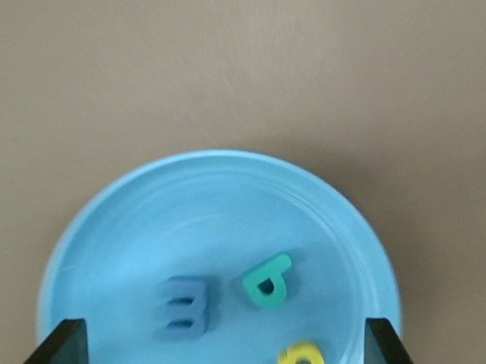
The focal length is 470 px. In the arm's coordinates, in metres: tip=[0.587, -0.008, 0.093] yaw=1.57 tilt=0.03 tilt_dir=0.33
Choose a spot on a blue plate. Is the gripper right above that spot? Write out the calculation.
Blue plate: pixel (209, 215)
Where the gripper would land: (236, 240)
Offset right in the picture ≈ -0.016 m
Offset up in the picture ≈ 0.015 m
Picture right, in the arm's axes = (cos(yaw), sin(yaw)) = (cos(1.57), sin(1.57)) = (0.001, 1.000)
Picture up, in the arm's axes = (-sin(yaw), cos(yaw)) = (-1.000, 0.001)
Move = offset right × picture right + offset up × picture up = -0.016 × (0.001, 1.000) + 0.015 × (-1.000, 0.001) = (-0.015, -0.016) m
Target = tip + move = (0.587, -0.008) + (-0.015, -0.016) = (0.572, -0.024) m
Length of the move = √((-0.015)² + (-0.016)²) = 0.022 m
Lined up (within 0.02 m)? 0.022 ≥ 0.02, so no
